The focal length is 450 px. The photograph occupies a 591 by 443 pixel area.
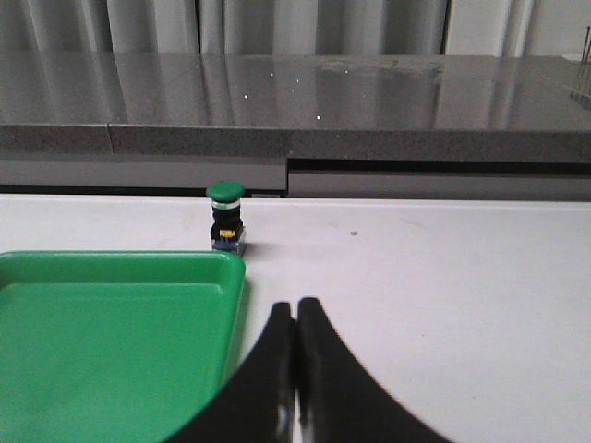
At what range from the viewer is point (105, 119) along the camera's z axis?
1.927 ft

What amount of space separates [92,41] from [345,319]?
1090 mm

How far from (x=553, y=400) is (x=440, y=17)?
985mm

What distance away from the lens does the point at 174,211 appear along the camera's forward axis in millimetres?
573

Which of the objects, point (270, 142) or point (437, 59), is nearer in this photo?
point (270, 142)

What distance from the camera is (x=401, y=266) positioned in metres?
0.466

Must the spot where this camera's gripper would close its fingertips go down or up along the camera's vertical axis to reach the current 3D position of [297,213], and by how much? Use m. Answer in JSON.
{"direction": "up", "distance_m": 0.029}

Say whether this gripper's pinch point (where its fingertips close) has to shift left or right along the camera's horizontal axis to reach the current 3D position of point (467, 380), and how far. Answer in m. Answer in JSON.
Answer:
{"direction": "right", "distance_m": 0.125}

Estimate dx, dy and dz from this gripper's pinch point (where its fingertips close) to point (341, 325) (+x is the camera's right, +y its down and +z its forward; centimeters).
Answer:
(3.8, 6.5, 27.1)

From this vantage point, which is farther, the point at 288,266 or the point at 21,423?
the point at 288,266

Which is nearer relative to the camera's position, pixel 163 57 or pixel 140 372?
pixel 140 372

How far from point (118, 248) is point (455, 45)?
94.6 centimetres

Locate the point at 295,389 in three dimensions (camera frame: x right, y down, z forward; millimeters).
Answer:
(0, 34, 88)

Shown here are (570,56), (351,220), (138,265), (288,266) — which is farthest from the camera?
(570,56)

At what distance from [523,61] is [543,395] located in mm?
884

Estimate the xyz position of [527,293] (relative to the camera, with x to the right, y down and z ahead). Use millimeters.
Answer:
(219, 77, 426)

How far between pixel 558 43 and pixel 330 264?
3.126 ft

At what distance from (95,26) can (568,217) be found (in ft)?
3.708

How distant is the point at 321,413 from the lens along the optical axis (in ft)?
0.225

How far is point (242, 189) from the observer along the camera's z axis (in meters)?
0.455

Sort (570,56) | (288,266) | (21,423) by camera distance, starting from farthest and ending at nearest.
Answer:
(570,56), (288,266), (21,423)

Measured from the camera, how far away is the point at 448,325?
389 millimetres

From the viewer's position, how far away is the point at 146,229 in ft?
1.749

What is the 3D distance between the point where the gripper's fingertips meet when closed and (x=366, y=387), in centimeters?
4.3

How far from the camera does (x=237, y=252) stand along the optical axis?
46.8 centimetres

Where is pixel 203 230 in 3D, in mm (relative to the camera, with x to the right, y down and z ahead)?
(-104, 23, 531)

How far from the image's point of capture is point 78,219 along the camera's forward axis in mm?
556
